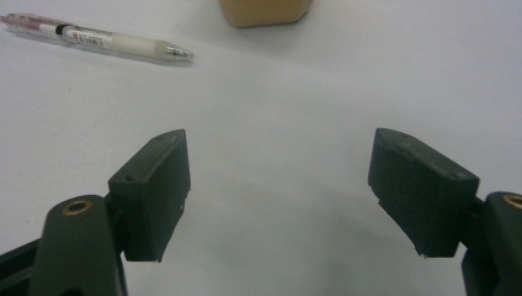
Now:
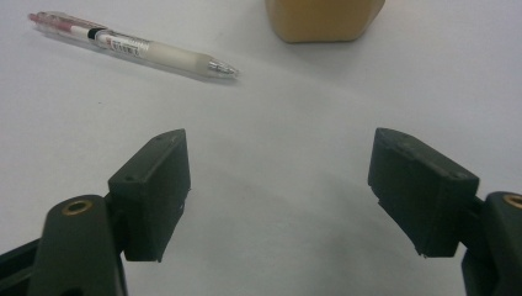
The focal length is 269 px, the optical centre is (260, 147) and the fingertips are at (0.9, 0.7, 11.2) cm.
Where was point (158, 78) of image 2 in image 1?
[122, 65]
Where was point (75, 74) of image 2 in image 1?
[46, 67]
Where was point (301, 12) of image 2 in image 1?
out of view
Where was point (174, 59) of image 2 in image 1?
[135, 47]
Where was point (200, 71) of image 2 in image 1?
[160, 56]
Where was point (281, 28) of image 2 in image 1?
[231, 15]
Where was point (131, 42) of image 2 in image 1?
[95, 35]
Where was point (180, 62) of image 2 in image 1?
[141, 49]
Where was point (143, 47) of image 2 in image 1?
[107, 38]
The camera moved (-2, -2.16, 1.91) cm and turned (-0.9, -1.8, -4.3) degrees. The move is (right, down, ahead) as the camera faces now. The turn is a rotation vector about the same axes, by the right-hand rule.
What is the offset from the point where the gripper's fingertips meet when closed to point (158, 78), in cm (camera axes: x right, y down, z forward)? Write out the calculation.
Match in image 1: (122, 65)
Lens distortion: small
With the camera's turn undone = (122, 65) rotated by (0.9, 1.8, 4.3) degrees = (138, 52)
Parallax in y = 52 - 78 = -26 px
Pixels from centre = 52 - 147 = -95 px
Depth = (focal length * move down - pixels from centre * move ahead) / parallax = (269 * (-2.16) - (-95) * 1.91) / (-26) = (-581.04 - (-181.45)) / (-26) = -399.59 / (-26) = 15.4 cm
Right of the camera = (x - centre x) * depth / focal length = (158 - 260) * 15.4 / 269 = -5.8 cm
Down from the camera = (y - centre y) * depth / focal length = (78 - 147) * 15.4 / 269 = -4.0 cm
From the fingertips = (right, down, depth) - fingertips = (-5.8, -4.0, 15.4) - (0.9, 0.7, 11.2) = (-6.7, -4.7, 4.2) cm
Between the fingers? no
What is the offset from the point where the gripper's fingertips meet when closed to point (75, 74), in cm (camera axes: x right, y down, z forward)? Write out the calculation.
Match in image 1: (46, 67)
Lens distortion: small
With the camera's turn undone = (46, 67) rotated by (0.9, 1.8, 4.3) degrees = (65, 49)
Parallax in y = 49 - 74 = -25 px
Pixels from centre = 49 - 147 = -98 px
Depth = (focal length * move down - pixels from centre * move ahead) / parallax = (269 * (-2.16) - (-98) * 1.91) / (-25) = (-581.04 - (-187.18)) / (-25) = -393.86 / (-25) = 15.8 cm
Right of the camera = (x - centre x) * depth / focal length = (75 - 260) * 15.8 / 269 = -10.9 cm
Down from the camera = (y - centre y) * depth / focal length = (74 - 147) * 15.8 / 269 = -4.3 cm
From the fingertips = (right, down, depth) - fingertips = (-10.9, -4.3, 15.8) - (0.9, 0.7, 11.2) = (-11.8, -5.0, 4.6) cm
Between the fingers? no
